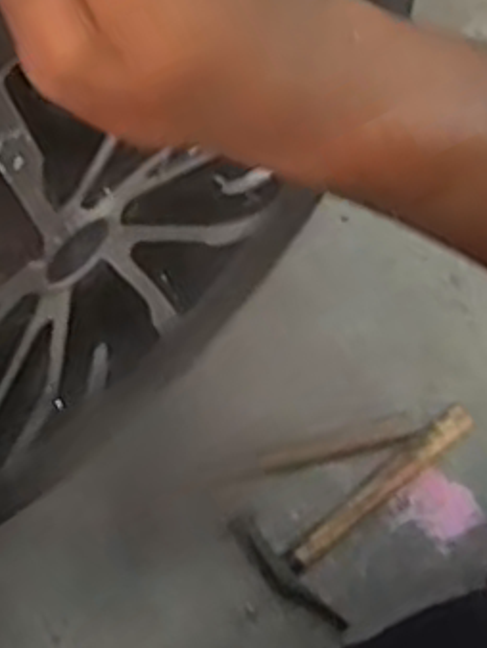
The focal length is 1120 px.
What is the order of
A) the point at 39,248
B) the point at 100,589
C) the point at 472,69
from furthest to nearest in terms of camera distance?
the point at 100,589
the point at 39,248
the point at 472,69

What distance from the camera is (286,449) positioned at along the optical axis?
0.99 metres

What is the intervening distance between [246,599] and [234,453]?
115 millimetres

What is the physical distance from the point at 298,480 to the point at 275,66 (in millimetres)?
703

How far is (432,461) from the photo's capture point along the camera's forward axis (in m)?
1.01

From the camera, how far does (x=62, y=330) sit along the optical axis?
783 mm

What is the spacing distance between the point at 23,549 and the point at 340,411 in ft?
0.96

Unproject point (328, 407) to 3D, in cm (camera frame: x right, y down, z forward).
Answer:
(7.4, 7.1, 101.1)

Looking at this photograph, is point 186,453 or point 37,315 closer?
point 37,315

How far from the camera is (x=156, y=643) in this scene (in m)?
0.94

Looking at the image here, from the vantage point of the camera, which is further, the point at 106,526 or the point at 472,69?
the point at 106,526

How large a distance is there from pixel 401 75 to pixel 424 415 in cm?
69.8

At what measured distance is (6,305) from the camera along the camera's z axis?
2.283ft

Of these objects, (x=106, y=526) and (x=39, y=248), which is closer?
(x=39, y=248)

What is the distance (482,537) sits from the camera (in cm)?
100.0

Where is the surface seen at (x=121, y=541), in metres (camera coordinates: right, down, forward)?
(-0.101, 0.177, 0.956)

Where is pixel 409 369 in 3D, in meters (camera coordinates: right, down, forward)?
(0.147, 0.038, 1.026)

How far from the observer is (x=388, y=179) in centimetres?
35.5

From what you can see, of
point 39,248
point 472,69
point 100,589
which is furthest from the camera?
point 100,589

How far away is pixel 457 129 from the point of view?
13.85 inches

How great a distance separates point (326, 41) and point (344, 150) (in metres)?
0.03

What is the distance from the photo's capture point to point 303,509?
98.6cm

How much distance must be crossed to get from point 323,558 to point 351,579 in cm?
2.9
